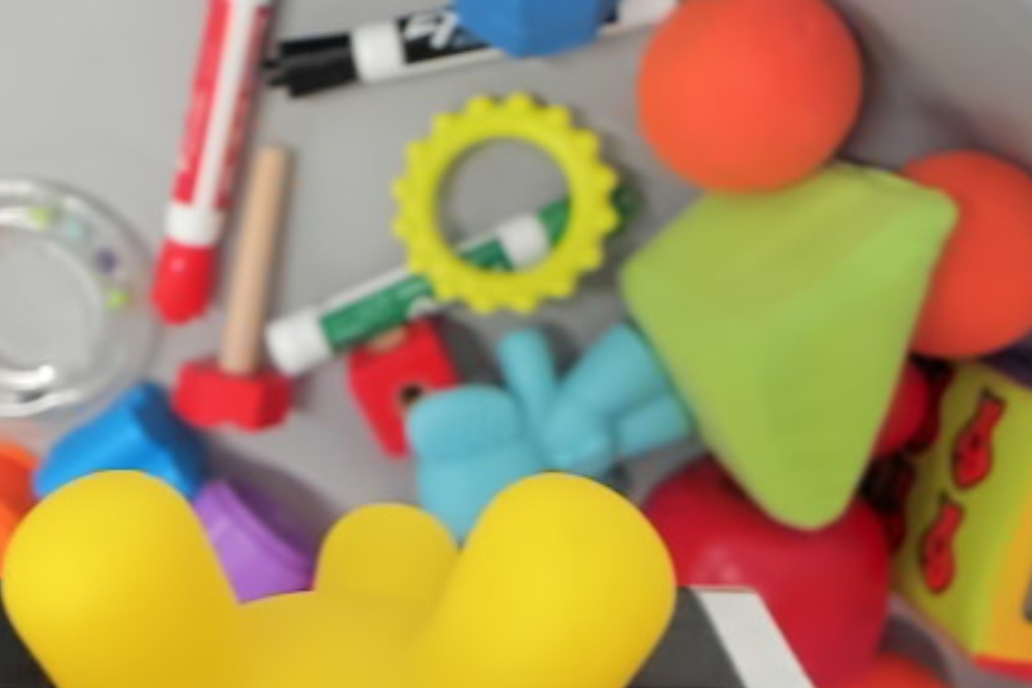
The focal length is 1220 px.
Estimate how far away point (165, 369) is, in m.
0.41
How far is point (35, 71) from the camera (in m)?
0.38
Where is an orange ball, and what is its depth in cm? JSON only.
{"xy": [752, 71], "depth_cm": 32.7}
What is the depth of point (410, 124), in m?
0.39
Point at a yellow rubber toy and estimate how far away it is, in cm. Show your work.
Position in the image: (514, 119)
Edges: (398, 203), (611, 203)
Size in pixels = 611 - 398 = 213 px
True size ≈ 6.5 cm
Depth = focal length · true size / size in pixels = 1220 · 6.5 / 213 = 37.2 cm
